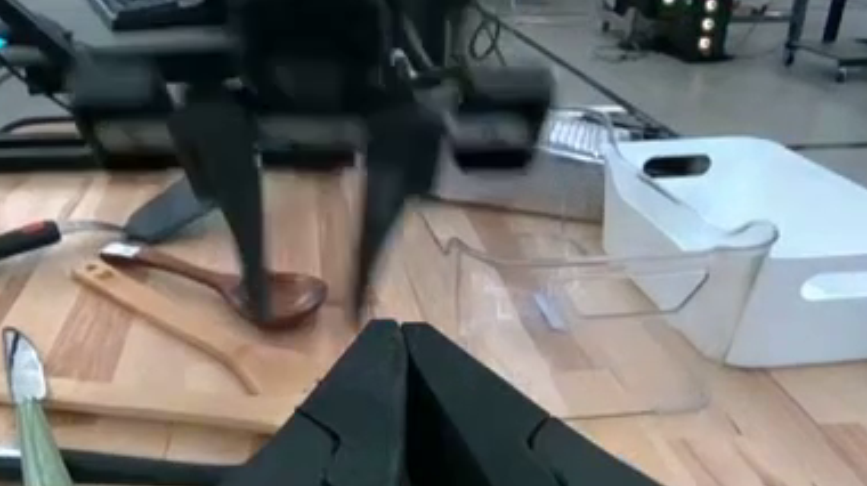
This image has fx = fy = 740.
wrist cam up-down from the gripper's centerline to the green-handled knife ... down 6.5 inches
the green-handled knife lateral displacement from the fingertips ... left 5.6 inches
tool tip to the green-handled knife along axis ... 6.9 inches
